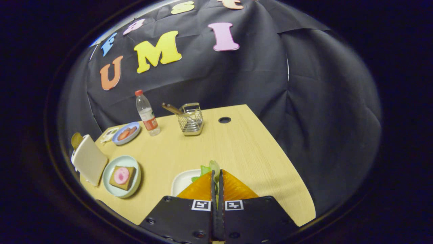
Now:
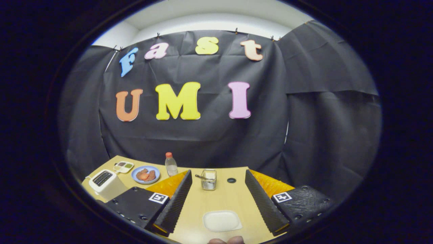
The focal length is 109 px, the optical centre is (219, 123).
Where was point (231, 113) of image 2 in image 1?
[216, 46]
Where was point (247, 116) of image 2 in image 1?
[235, 48]
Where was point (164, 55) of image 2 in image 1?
[141, 25]
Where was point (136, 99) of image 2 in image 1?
[117, 65]
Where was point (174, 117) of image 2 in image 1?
[155, 65]
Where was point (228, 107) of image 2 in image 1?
[211, 43]
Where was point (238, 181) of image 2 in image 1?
[234, 120]
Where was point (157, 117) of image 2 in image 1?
[138, 71]
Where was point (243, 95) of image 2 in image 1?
[227, 31]
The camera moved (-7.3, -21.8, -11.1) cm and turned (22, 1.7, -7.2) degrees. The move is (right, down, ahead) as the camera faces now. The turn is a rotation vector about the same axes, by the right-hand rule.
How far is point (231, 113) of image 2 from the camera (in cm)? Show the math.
Match in image 1: (216, 46)
Lens distortion: too large to triangulate
Estimated depth ≈ 78.5 cm
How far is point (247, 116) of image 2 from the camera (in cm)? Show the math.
Match in image 1: (235, 48)
Lens distortion: too large to triangulate
Estimated depth ≈ 79.4 cm
